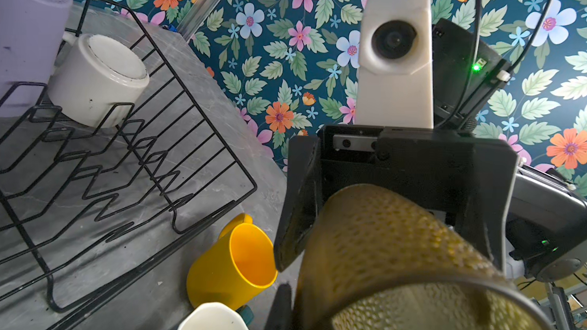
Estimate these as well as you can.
Q: Guess how far the white cup at column 99, row 78 is from the lens.
(A) 304 millimetres (B) 157 millimetres (C) 81 millimetres (D) 587 millimetres
A: A
Q: Determine the physical width of the glossy yellow ceramic mug at column 233, row 272.
(A) 76 millimetres (B) 36 millimetres (C) 8 millimetres (D) 17 millimetres
A: A
Q: How far do you reckon the lavender tumbler at column 7, row 8 is from the glossy yellow ceramic mug at column 233, row 272?
(A) 153 millimetres (B) 1180 millimetres (C) 302 millimetres (D) 597 millimetres
A: C
